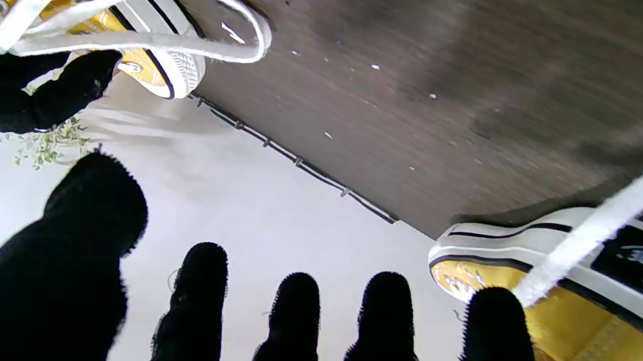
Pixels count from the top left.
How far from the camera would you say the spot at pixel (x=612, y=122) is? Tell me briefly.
The spot at pixel (x=612, y=122) appears at a camera distance of 121 mm.
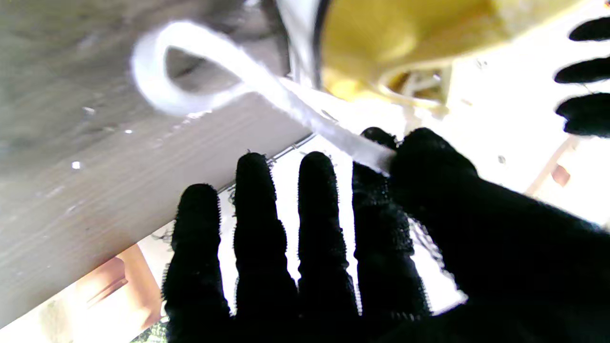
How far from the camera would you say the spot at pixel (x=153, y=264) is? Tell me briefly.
The spot at pixel (x=153, y=264) appears at a camera distance of 404 mm.
